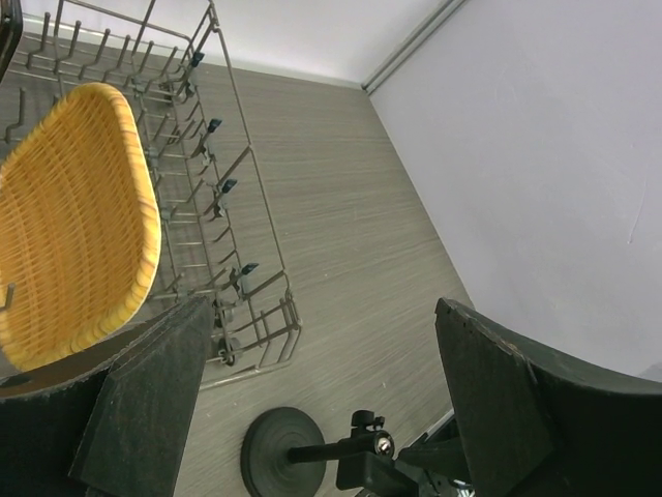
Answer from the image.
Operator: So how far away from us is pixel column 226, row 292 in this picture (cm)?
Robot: about 53.0 centimeters
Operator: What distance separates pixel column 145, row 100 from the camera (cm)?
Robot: about 56.9 centimeters
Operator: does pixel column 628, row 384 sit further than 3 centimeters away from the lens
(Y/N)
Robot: Y
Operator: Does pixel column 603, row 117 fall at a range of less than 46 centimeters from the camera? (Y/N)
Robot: N
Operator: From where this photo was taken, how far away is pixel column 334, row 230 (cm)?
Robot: about 71.4 centimeters
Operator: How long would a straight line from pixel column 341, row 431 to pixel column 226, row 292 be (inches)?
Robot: about 9.6 inches
